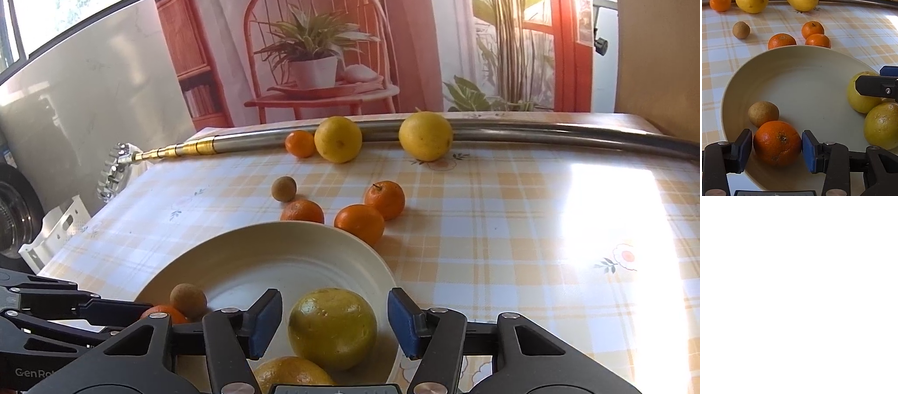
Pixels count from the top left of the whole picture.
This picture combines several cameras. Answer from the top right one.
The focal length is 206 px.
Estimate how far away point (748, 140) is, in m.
0.125
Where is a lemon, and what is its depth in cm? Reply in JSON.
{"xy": [861, 97], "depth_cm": 19.6}
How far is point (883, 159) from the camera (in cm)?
8.2
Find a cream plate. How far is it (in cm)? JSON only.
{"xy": [806, 81], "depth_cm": 24.1}
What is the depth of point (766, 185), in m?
0.130
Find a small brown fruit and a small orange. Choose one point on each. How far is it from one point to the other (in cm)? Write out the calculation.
Small brown fruit: pixel (763, 113), depth ~ 17.5 cm
Small orange: pixel (720, 2), depth ~ 34.1 cm
Difference across the image ~ 19.7 cm
Depth difference = 34.1 - 17.5 = 16.6 cm
Distance = sqrt(difference across the image**2 + depth difference**2) = sqrt(19.7**2 + 16.6**2) = 25.8 cm
